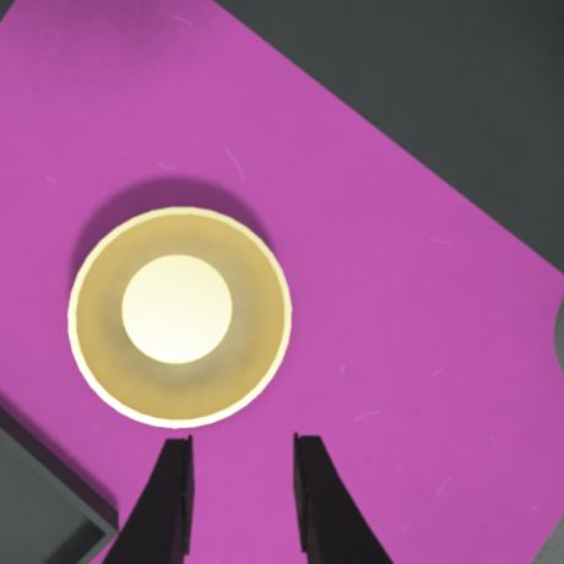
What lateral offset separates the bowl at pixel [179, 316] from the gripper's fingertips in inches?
1.3 inches left.
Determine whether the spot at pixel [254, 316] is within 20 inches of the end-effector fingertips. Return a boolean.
True
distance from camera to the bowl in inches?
15.7 inches.
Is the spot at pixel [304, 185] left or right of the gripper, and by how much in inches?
1.5 inches right.
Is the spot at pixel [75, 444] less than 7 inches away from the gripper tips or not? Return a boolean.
False
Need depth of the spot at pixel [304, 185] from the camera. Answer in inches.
16.0 inches.
